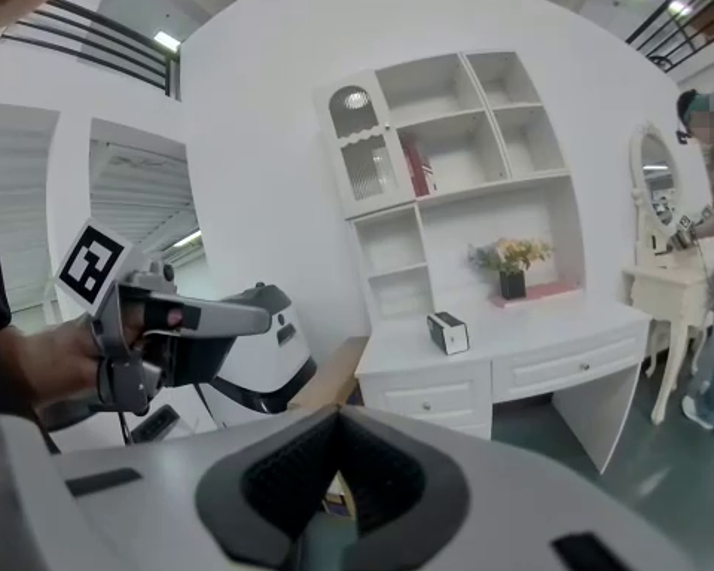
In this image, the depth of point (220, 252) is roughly 143 cm.
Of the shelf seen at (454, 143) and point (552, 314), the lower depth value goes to point (552, 314).
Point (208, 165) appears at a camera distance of 135 cm.
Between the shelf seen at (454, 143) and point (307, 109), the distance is 84 cm.
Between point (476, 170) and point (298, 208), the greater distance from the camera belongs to point (298, 208).
